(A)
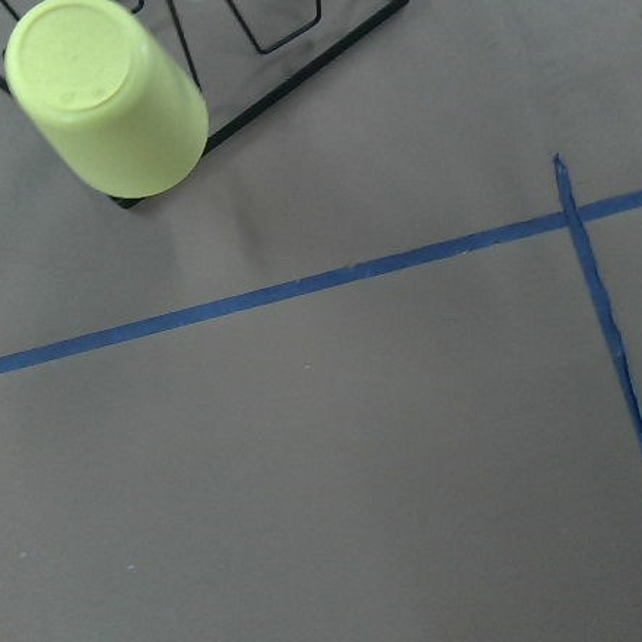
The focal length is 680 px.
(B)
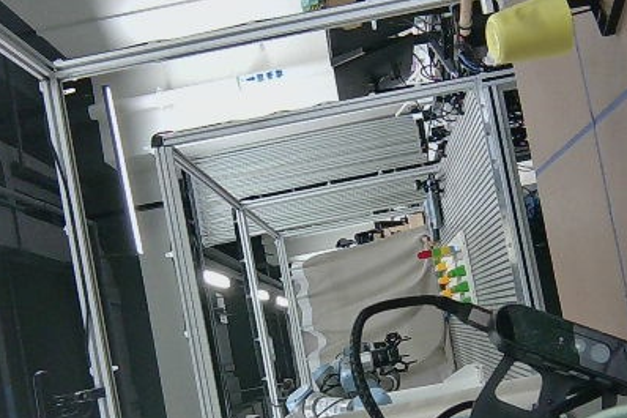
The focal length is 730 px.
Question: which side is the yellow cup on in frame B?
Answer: right

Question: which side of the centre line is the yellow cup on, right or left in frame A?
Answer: left

